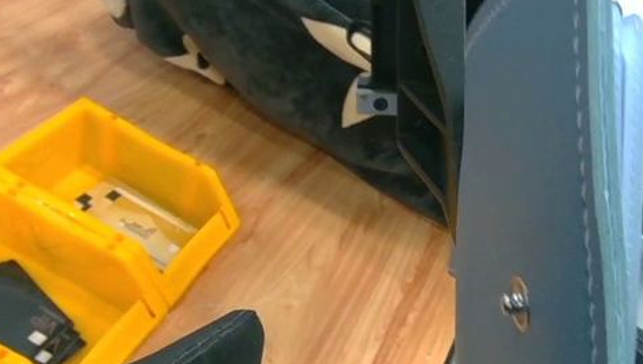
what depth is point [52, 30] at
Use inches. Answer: 30.2 inches
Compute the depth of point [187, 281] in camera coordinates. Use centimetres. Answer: 55.5 centimetres
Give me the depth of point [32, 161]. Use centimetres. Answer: 56.8 centimetres
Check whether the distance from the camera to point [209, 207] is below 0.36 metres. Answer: no
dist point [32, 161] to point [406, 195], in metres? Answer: 0.388 metres
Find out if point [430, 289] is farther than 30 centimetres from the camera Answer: yes
